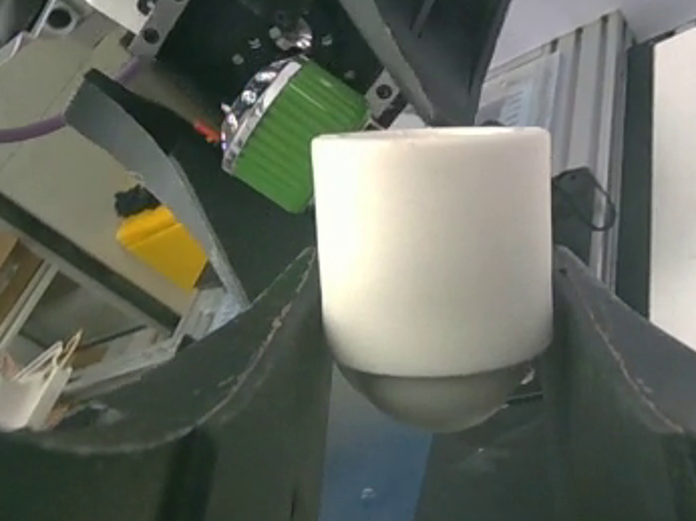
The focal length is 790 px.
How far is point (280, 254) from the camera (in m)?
0.256
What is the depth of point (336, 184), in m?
0.109
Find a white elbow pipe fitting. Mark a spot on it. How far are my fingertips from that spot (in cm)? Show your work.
Where the fingertips would meet: at (441, 261), depth ≈ 14.9 cm
White elbow pipe fitting: at (435, 220), depth ≈ 10.3 cm
Ahead = object depth - fingertip depth = 10.3 - 14.9 = -4.6 cm
Right of the fingertips ≈ 0.0 cm
Down from the fingertips ≈ -1.1 cm
Distance = √(ahead² + right² + down²) = √((-4.6)² + 0.0² + (-1.1)²) = 4.7 cm
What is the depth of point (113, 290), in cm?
250.9
